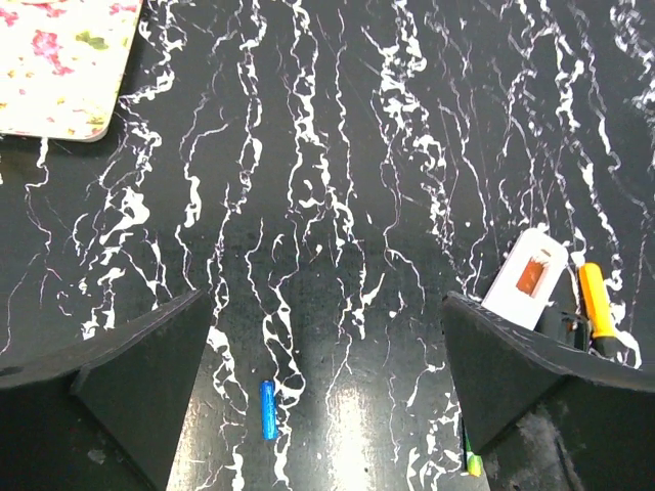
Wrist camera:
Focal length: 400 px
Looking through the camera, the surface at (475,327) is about 11.6 cm away.
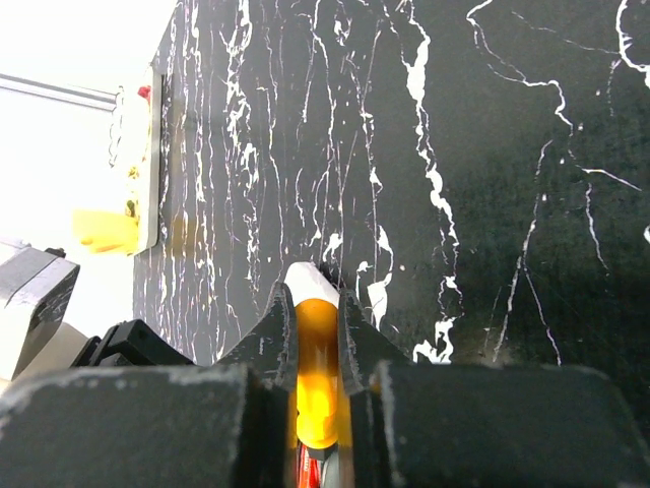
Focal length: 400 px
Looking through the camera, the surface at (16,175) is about 70.4 cm away.
